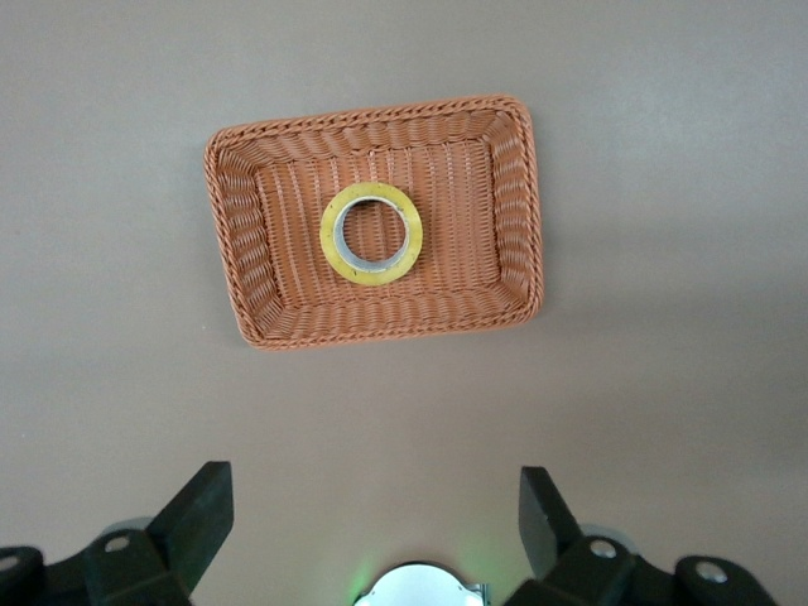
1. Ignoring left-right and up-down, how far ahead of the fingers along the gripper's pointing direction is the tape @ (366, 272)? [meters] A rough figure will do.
The approach depth from the fingertips to the tape @ (366, 272) is about 0.40 metres.
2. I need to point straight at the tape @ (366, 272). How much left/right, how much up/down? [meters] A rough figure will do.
In the plane at right angles to the fingers, the tool must move to align with the tape @ (366, 272) by 0.04 metres to the left and 0.07 metres up.
